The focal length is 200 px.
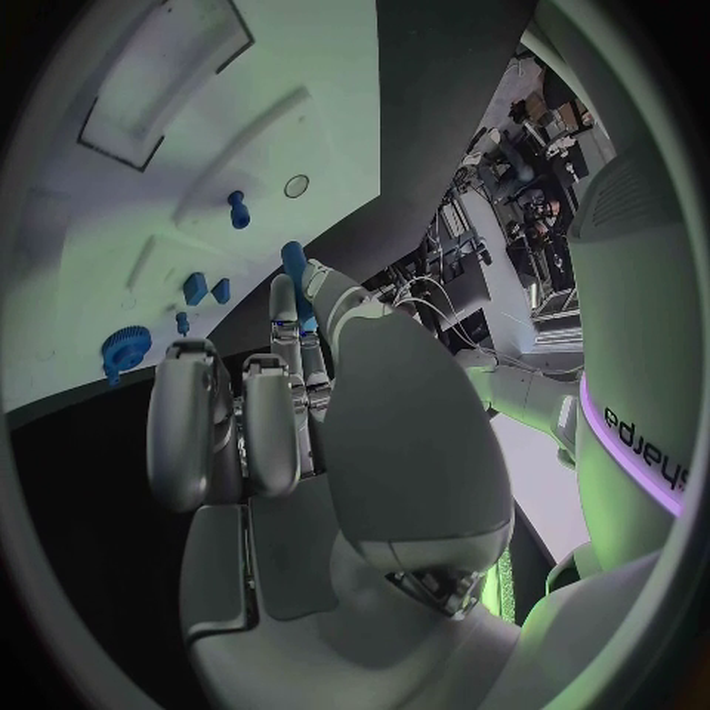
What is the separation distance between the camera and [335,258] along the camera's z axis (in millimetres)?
352

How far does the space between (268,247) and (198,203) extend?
10.4 cm

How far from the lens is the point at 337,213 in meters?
0.223

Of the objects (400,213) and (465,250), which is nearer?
(400,213)

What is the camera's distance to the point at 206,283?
15.7cm

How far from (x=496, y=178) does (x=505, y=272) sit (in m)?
1.131

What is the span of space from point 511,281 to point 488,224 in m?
0.746

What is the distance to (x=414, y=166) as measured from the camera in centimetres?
20.7

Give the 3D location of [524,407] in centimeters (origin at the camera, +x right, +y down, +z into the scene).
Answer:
(35.8, 8.8, 30.9)

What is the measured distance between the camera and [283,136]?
0.094 metres

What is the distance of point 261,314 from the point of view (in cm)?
37.9

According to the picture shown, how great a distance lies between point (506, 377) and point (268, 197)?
47.5cm

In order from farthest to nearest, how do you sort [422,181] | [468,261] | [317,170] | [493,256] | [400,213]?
[493,256] > [468,261] > [400,213] > [422,181] > [317,170]

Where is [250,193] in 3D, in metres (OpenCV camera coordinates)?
(-0.074, -0.096, 0.119)

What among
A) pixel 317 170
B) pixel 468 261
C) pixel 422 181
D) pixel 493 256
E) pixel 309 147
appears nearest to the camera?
pixel 309 147

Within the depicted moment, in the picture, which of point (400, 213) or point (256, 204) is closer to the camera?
point (256, 204)

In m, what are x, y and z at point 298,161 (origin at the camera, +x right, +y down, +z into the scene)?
(-0.039, -0.116, 0.120)

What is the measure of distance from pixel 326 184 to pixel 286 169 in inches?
2.11

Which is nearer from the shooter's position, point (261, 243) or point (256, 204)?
point (256, 204)

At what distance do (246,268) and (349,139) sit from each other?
15.5cm

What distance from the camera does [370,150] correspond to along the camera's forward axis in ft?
0.492

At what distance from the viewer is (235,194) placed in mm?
109

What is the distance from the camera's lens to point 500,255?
224.1cm
